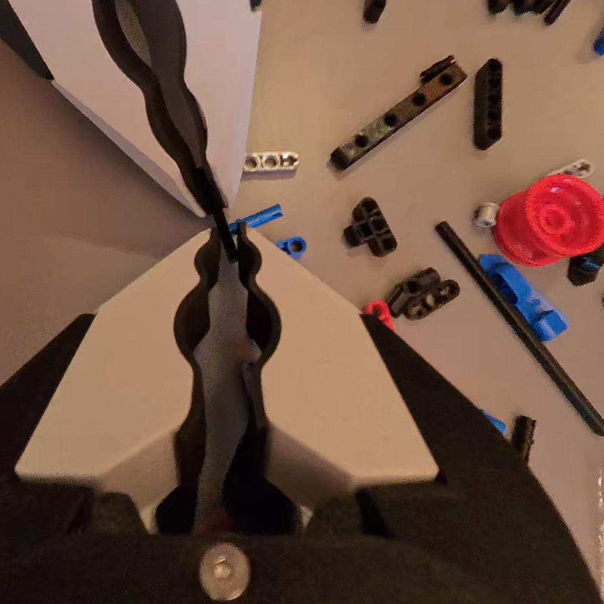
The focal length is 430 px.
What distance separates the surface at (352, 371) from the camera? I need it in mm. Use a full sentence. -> The z-distance from the camera to the surface at (352, 371) is 84 mm.
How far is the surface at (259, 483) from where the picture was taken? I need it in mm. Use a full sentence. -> From where the picture was taken, the surface at (259, 483) is about 153 mm away.
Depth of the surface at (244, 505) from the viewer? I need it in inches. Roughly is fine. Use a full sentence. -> The distance from the camera to the surface at (244, 505) is 6 in.
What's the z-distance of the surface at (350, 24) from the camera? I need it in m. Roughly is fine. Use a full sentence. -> The distance from the camera to the surface at (350, 24) is 0.19 m.
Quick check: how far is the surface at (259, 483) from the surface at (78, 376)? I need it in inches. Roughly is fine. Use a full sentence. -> The surface at (78, 376) lies at a distance from the surface at (259, 483) of about 4 in.
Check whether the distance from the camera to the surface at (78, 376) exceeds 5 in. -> no
